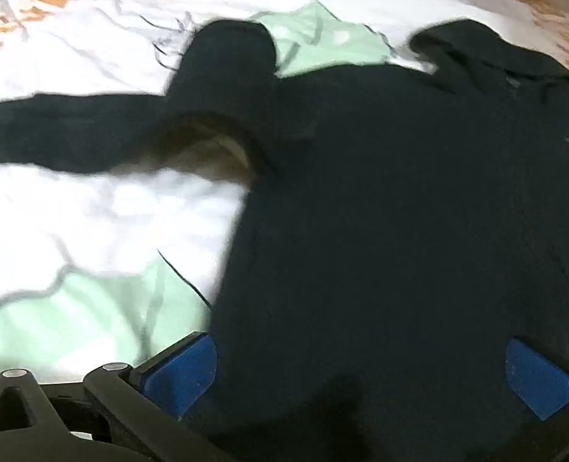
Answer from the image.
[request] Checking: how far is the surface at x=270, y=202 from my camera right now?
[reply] I'd estimate 29 centimetres.
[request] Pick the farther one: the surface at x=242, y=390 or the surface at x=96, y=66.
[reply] I think the surface at x=96, y=66.
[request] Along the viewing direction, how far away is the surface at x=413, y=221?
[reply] I'd estimate 29 centimetres.
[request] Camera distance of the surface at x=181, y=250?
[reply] It's roughly 26 centimetres from the lens.
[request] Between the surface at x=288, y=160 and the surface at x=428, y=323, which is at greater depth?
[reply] Looks like the surface at x=288, y=160.
